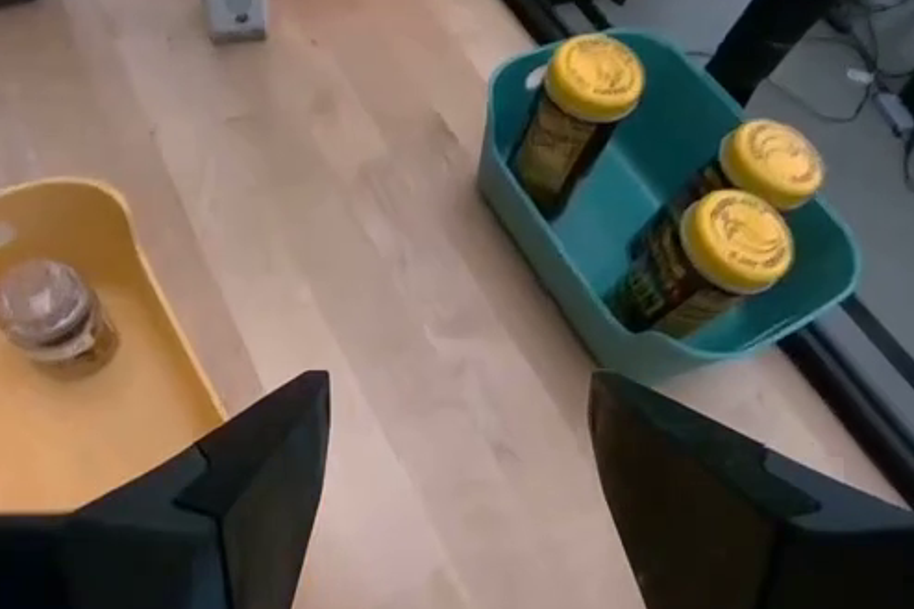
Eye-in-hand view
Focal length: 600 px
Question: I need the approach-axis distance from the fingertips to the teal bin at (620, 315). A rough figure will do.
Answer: 21 centimeters.

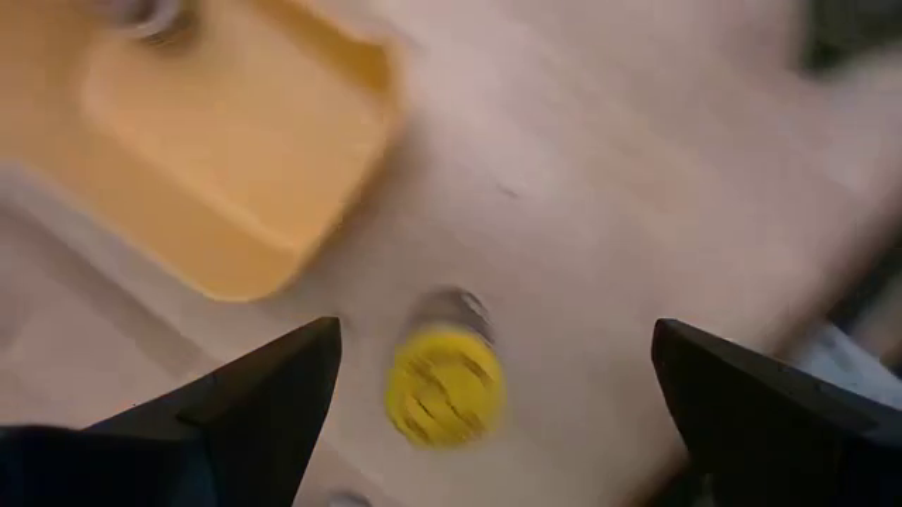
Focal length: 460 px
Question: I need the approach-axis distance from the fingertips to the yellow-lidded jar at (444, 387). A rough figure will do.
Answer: 5 centimeters.

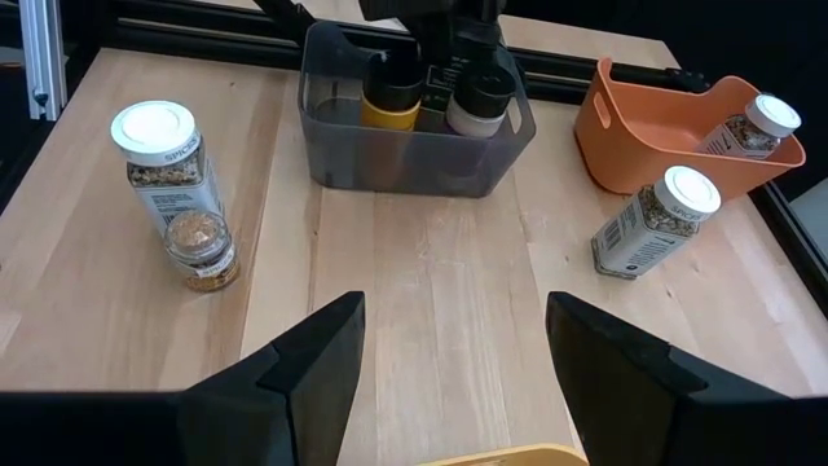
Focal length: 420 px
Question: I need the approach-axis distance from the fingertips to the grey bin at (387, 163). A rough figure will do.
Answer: 26 centimeters.

